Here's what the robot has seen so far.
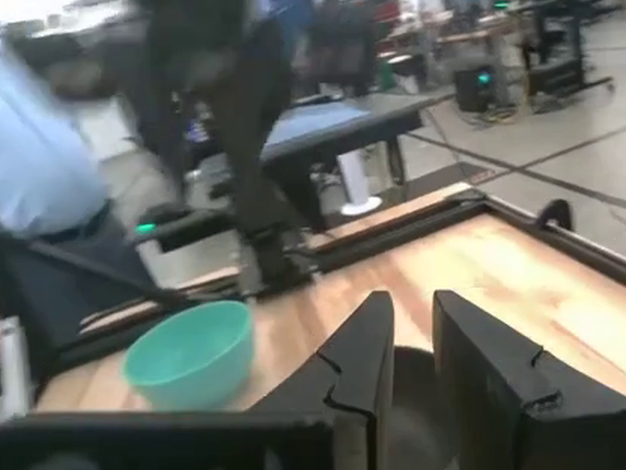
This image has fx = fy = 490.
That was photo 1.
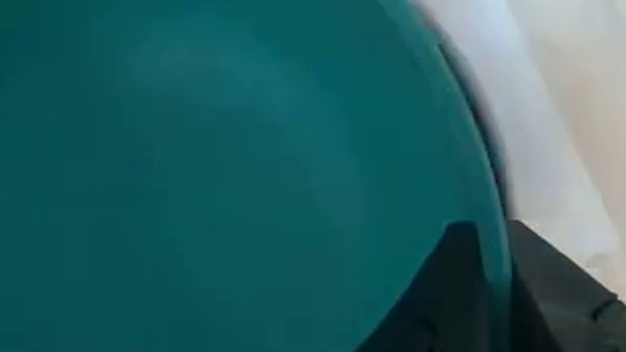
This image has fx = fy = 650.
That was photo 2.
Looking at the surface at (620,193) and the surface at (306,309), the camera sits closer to the surface at (306,309).
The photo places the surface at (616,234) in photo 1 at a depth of 2.17 metres.
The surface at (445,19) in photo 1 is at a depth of 4.89 metres.
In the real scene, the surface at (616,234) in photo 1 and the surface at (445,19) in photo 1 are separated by 3.52 metres, point to point.
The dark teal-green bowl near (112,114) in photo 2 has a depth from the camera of 0.14 metres.
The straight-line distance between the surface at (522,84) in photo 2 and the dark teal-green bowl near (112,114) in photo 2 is 0.14 metres.
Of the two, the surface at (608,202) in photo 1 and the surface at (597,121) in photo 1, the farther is the surface at (597,121) in photo 1.
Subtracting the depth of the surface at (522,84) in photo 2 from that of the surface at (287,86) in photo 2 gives -0.10 metres.
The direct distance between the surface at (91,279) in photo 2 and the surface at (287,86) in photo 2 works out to 0.06 metres.
